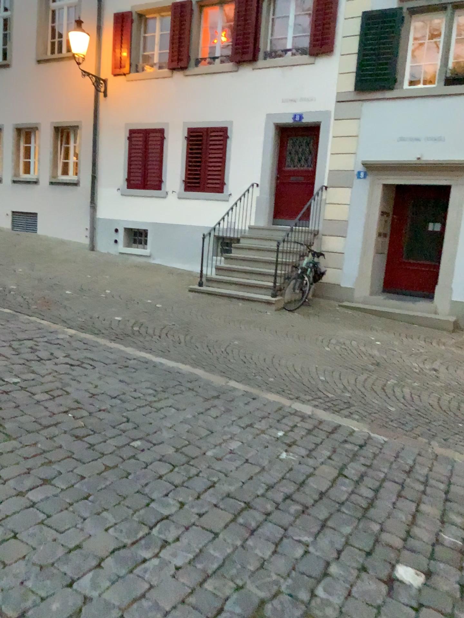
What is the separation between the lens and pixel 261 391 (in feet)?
15.2

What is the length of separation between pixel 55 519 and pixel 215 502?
0.77m

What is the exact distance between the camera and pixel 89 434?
10.3 ft

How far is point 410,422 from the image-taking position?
14.6 ft

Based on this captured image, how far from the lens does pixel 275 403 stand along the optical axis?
4.36m

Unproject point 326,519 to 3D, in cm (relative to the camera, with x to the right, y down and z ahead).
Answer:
(48, 110, 259)

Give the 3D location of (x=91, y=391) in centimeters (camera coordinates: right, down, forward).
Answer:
(-106, 68, 389)

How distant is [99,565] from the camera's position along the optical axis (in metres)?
1.97

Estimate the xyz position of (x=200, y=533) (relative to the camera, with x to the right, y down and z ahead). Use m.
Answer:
(-0.14, 1.03, 2.28)

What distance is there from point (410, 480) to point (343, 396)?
5.24ft

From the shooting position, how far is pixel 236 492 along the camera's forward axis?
2.72 meters

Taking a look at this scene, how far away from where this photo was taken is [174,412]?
3744 mm

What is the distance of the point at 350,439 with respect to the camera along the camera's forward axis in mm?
3816

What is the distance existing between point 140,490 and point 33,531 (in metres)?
0.58

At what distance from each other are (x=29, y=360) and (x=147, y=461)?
1.97 metres

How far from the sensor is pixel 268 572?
208 cm

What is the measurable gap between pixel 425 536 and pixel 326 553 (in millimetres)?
642
